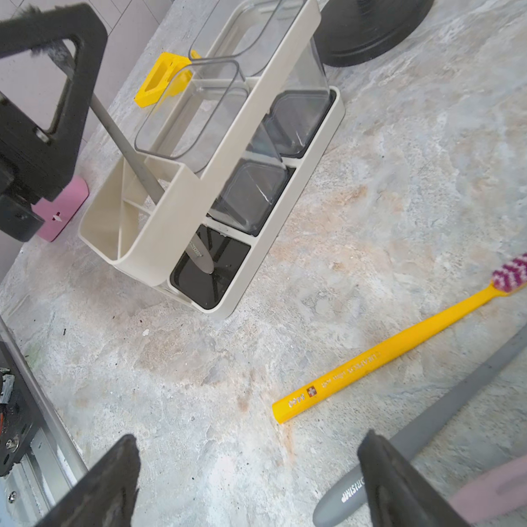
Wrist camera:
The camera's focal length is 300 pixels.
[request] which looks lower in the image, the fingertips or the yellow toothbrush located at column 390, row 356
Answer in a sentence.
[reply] The fingertips are lower in the image.
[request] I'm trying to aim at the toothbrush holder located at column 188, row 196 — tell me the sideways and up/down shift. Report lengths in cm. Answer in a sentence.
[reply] Adjust 4.1 cm left and 4.8 cm up.
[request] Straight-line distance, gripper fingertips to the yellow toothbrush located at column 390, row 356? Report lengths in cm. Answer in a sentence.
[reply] The yellow toothbrush is 13.0 cm away.
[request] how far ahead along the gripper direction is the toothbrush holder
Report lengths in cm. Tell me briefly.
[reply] 12.8 cm.
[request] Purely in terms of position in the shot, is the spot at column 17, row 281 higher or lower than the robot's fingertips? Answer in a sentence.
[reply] In the shot, the spot at column 17, row 281 appears higher than the robot's fingertips.
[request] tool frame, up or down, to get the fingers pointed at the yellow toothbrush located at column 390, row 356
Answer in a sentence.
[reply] Move the gripper down.
